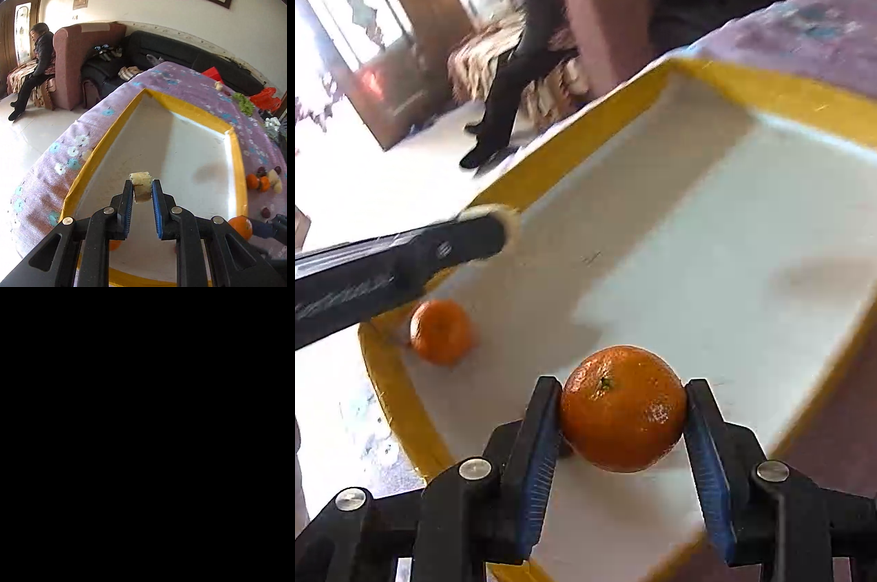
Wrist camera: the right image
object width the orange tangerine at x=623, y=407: 3.3 centimetres
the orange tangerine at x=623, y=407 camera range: 10.0 centimetres
